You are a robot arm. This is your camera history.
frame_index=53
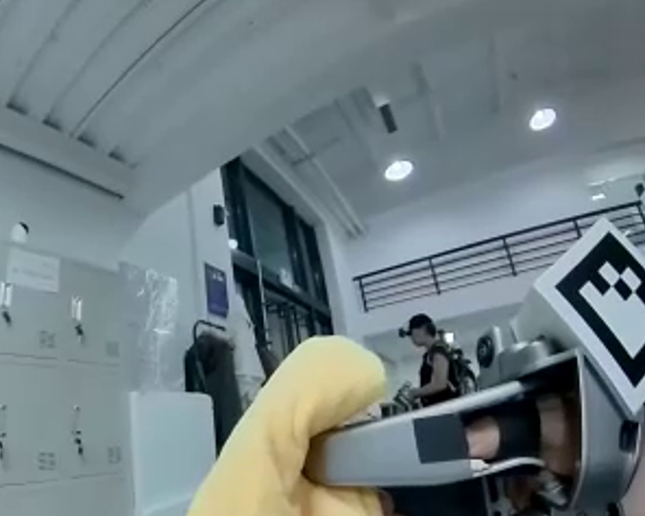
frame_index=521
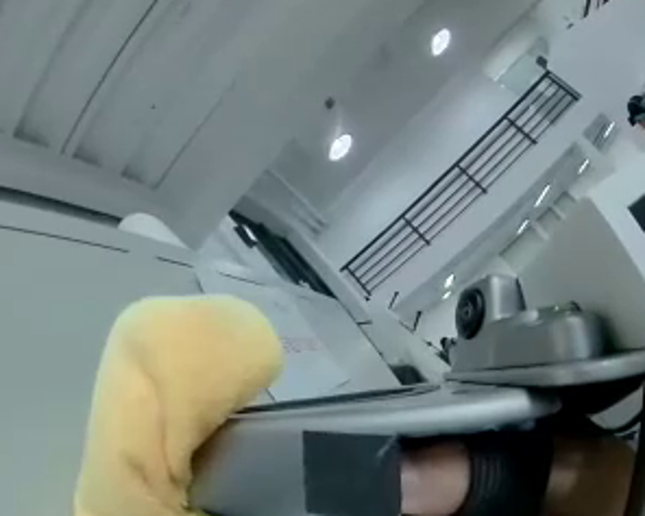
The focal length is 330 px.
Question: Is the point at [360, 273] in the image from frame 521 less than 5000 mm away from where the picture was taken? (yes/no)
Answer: no

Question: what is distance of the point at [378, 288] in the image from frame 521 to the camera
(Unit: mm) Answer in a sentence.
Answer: The estimated depth of the point at [378, 288] in the image from frame 521 from the camera is 7058 mm.

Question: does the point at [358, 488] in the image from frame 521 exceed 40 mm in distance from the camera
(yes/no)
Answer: yes

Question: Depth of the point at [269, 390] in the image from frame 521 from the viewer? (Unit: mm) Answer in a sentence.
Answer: From the lens, the point at [269, 390] in the image from frame 521 is about 236 mm away.

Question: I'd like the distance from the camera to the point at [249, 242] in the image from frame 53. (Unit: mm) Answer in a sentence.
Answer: The camera's distance to the point at [249, 242] in the image from frame 53 comes out to 4308 mm.

